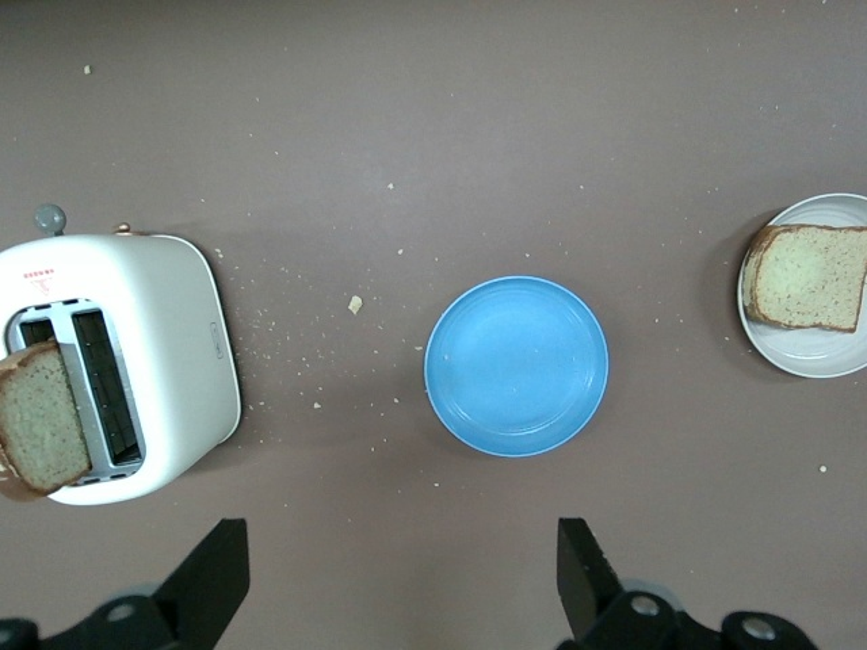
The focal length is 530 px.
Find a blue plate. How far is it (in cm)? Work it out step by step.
Position in the image: (515, 367)
Edges: (424, 366), (608, 366)
Apparent span = 608 − 424 = 184 px
Physical span ≈ 20.0 cm
Depth = focal length × physical span / apparent span = 530 × 20.0 / 184 = 57.6 cm
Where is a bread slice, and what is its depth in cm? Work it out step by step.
Position in the image: (44, 436)
Edges: (15, 352), (54, 489)
Apparent span = √((54 − 15)² + (489 − 352)²) = 142 px
Physical span ≈ 10.5 cm
Depth = focal length × physical span / apparent span = 530 × 10.5 / 142 = 39.2 cm
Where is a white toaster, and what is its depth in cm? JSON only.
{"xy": [156, 352], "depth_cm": 42.5}
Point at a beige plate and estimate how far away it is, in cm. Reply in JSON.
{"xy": [813, 355], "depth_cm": 58.2}
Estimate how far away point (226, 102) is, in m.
0.541
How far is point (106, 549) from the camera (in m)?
0.605
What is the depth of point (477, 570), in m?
0.619
